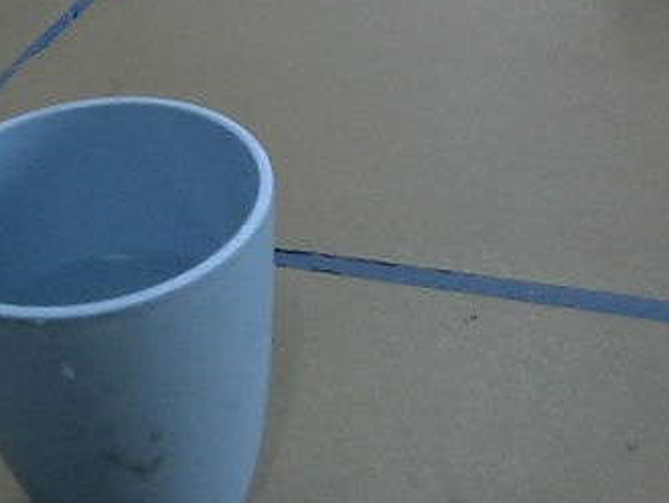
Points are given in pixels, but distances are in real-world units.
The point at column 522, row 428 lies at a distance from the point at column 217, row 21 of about 30 centimetres.
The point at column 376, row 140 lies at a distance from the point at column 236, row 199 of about 19 centimetres.
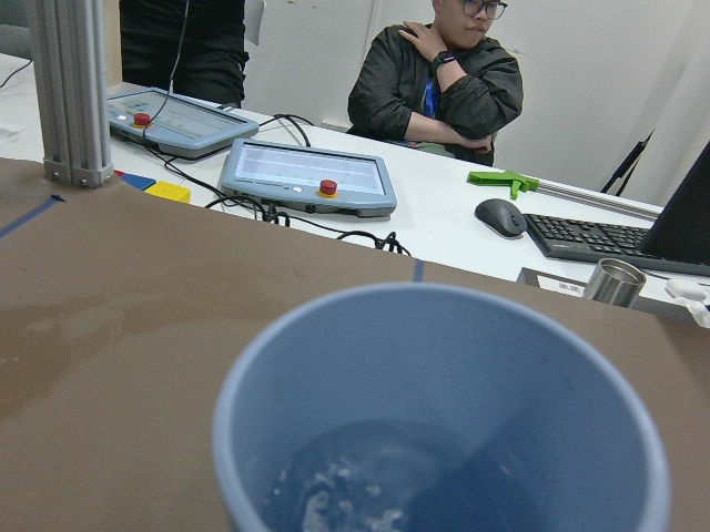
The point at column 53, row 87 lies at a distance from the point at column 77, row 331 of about 28 centimetres.
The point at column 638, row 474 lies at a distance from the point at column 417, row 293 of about 9 centimetres.
